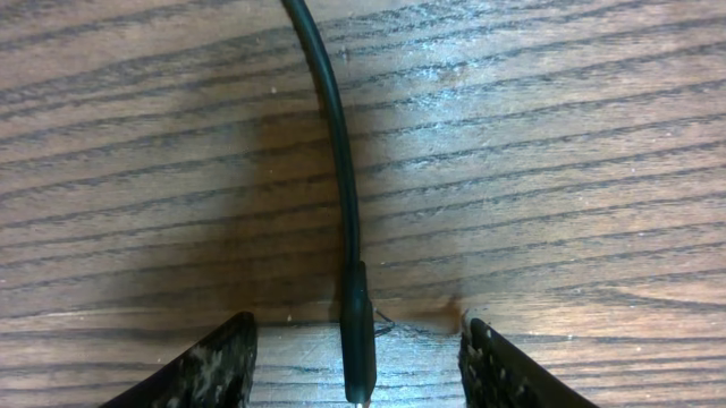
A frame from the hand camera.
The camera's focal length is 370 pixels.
Query: Tell me the distance between the camera and point [572, 172]. I need it in centimetres. Format: JSON
Result: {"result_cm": 9.5}
Query: Taking depth into account, what's the distance between point [144, 151] and point [490, 203] in centimetres? Format: JSON
Result: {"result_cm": 8.7}
Query: Can you tell how far point [402, 17] is from the camera in centimetres? Format: JSON
Result: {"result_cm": 8.5}
Query: I want to know how far point [220, 20] is from the camera. I need it in centimetres. Format: JSON
Result: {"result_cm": 8.3}
